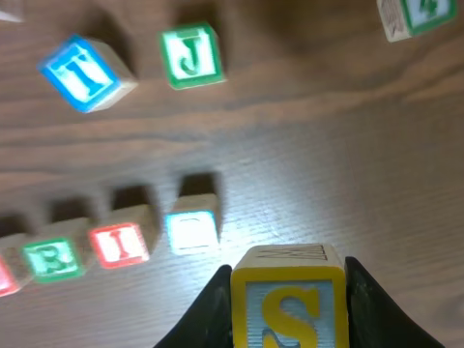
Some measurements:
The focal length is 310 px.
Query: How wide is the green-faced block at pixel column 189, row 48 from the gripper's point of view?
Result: roughly 3.1 cm
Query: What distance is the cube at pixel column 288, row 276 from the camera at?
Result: roughly 7.9 cm
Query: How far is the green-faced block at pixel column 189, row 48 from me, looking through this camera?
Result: roughly 17.4 cm
